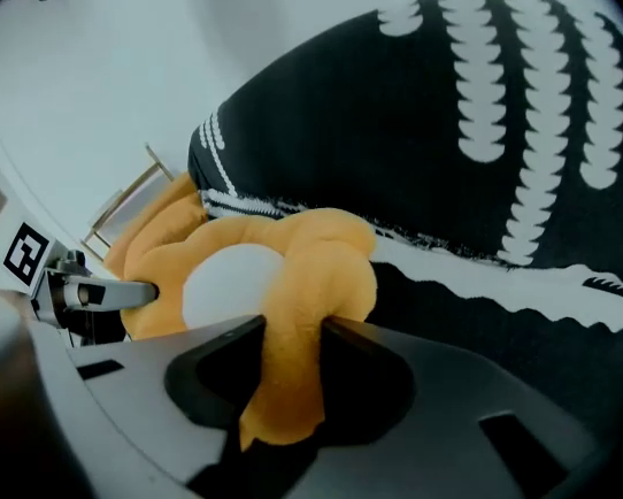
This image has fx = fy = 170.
### Which is the more faraway one, the surface at (228, 207) or the surface at (256, 90)?
surface at (228, 207)

### camera to the surface at (255, 117) distance pls
(in mm) No need to be exact. Digits only.
285

### distance from camera to the surface at (338, 130)? (in mm) No need to be exact. Digits only.
213

### What distance separates the surface at (145, 179) from the camera? (in mm) No need to be exact. Digits only.
766

### Determine whether the surface at (421, 97) is positioned at a distance of less than 60mm from the camera. Reply YES or NO.
NO

### camera to the surface at (222, 212) distance pls
(in mm) No need to be exact. Digits only.
533

### what's the real distance the surface at (256, 90) to the surface at (222, 212)
(in mm) No need to be exact. Digits only.
398

